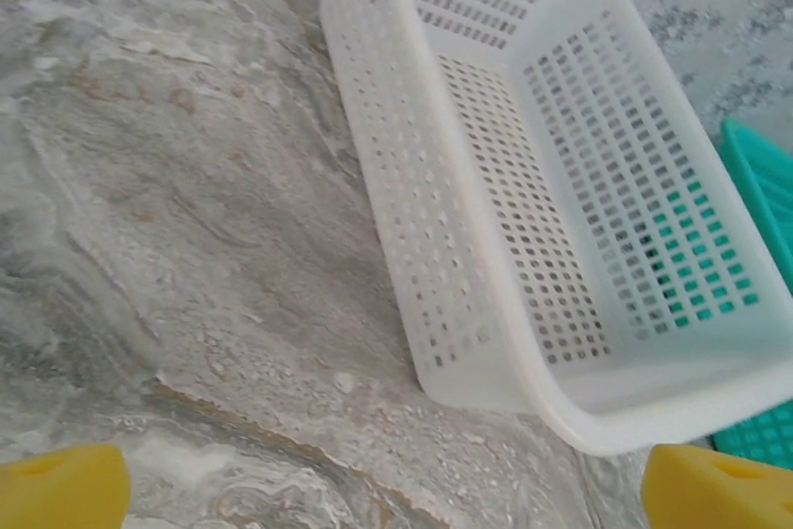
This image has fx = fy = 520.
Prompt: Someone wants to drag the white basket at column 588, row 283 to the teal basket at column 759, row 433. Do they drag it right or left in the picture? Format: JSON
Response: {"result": "right"}

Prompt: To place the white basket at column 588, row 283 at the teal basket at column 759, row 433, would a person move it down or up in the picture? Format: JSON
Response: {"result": "down"}

